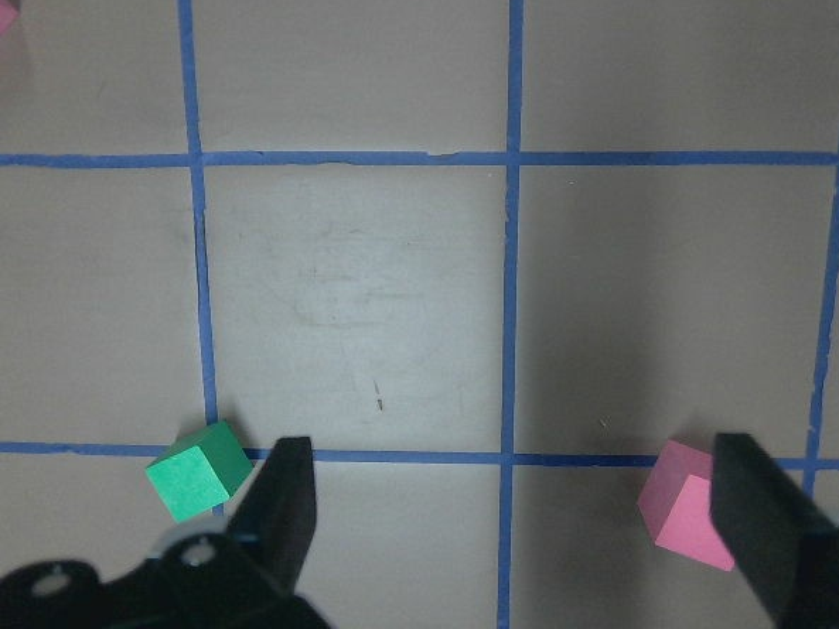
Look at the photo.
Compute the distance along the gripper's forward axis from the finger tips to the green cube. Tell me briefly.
30.3 centimetres more.
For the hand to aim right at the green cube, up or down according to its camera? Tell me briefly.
Camera frame says down.
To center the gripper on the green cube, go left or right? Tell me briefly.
The answer is left.
